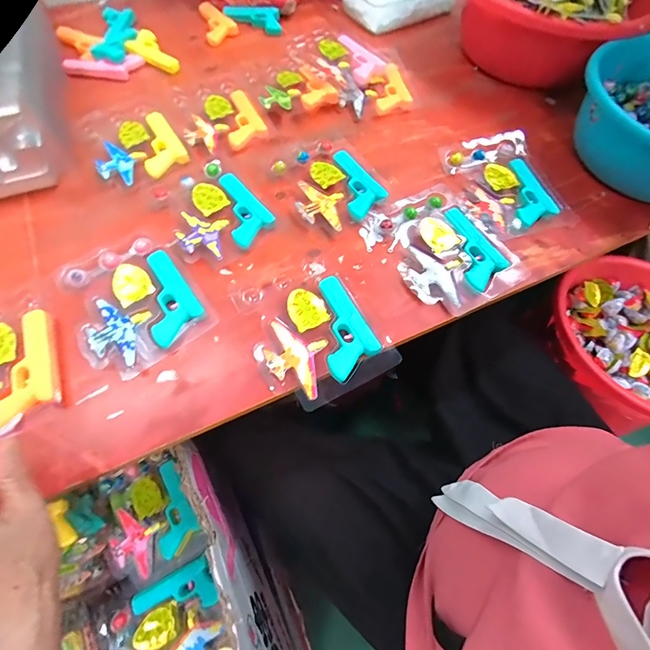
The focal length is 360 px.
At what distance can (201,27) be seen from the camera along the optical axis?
688mm

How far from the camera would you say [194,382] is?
38.5 centimetres

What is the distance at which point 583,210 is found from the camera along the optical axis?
49.8cm

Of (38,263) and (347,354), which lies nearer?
(347,354)

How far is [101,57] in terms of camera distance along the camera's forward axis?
1.994ft

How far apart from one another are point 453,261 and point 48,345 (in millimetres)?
469

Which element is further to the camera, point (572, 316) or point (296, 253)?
point (572, 316)

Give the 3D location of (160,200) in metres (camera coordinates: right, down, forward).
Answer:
(-0.218, -0.166, 0.478)

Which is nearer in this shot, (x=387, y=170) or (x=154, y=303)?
(x=154, y=303)

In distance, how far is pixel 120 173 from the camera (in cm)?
50.0

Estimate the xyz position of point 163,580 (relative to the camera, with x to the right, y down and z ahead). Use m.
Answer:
(-0.220, 0.349, 0.492)

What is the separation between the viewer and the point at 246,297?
1.396 feet

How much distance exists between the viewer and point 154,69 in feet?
2.051

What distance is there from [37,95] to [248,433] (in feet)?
1.672

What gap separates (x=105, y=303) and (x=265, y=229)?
0.210m

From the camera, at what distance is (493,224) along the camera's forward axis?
47.8 cm

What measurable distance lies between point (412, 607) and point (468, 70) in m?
0.825

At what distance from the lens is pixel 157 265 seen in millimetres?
426

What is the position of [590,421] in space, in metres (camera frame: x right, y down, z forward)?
(0.342, 0.124, 0.464)

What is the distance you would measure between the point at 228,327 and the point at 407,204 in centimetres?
28.7

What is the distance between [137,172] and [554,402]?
2.142ft

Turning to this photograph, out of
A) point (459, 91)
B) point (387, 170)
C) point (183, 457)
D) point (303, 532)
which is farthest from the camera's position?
point (459, 91)

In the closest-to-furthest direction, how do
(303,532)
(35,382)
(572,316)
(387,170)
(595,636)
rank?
(595,636) → (35,382) → (303,532) → (387,170) → (572,316)
